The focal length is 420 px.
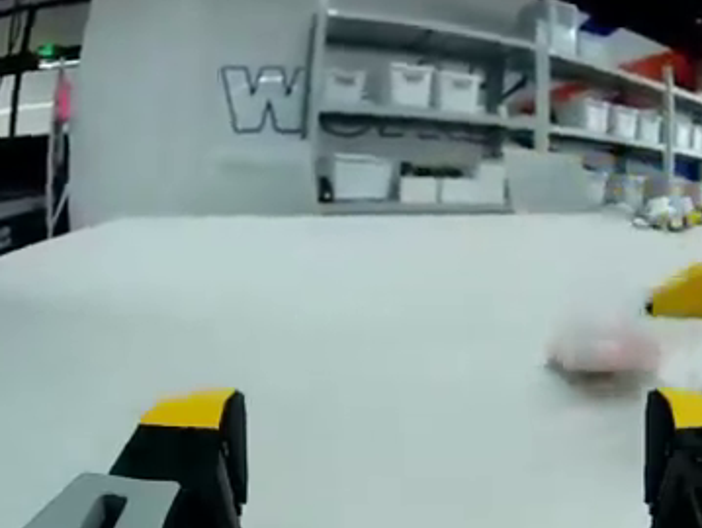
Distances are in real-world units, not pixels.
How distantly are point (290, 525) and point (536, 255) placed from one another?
0.659m

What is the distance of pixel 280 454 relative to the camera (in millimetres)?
176

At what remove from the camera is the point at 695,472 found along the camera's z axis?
53 mm

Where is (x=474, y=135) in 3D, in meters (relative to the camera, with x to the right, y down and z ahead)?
(0.901, -0.954, 2.900)

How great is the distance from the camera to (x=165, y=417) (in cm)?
10.1

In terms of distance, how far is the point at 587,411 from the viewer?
0.638 feet

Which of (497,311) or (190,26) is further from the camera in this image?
(190,26)

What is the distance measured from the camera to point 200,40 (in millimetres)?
2415

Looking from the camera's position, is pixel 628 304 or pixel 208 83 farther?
pixel 208 83

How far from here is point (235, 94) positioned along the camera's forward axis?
8.313ft

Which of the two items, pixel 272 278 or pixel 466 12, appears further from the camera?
pixel 466 12

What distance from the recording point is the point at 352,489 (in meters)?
0.154

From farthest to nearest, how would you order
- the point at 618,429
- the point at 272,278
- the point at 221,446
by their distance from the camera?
the point at 272,278 → the point at 618,429 → the point at 221,446

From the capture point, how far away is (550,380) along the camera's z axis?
0.237 metres

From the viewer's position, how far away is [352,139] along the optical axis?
2.754 m

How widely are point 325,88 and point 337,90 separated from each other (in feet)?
0.257

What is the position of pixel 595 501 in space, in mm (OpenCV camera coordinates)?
(90, 101, 127)

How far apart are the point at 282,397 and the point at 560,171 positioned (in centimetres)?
207.8

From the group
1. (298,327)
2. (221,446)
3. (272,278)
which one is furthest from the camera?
(272,278)

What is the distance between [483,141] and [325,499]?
122.76 inches

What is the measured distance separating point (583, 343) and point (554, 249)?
56.7 cm

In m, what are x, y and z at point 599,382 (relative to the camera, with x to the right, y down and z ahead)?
(0.153, 0.081, 0.224)

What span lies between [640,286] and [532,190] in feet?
5.335
